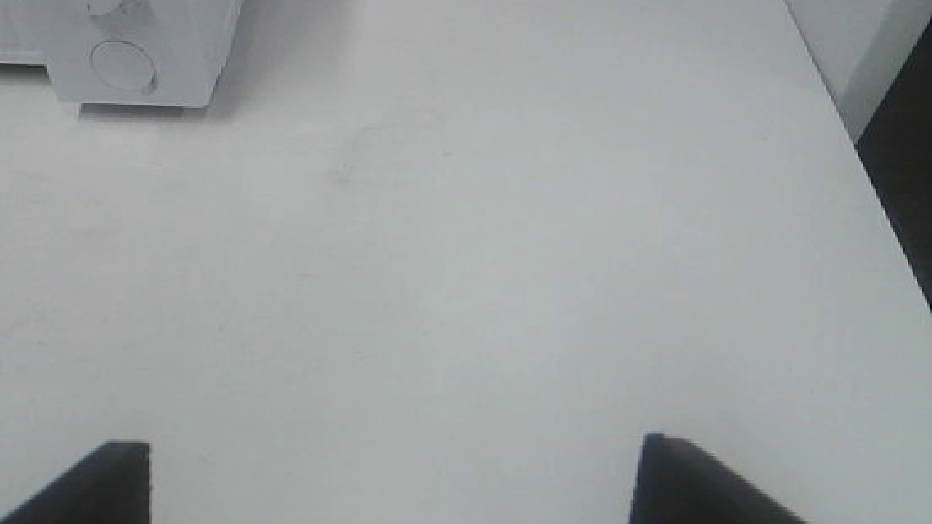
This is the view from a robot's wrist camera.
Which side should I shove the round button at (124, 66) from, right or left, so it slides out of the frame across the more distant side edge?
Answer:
left
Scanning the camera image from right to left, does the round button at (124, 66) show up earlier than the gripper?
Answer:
no
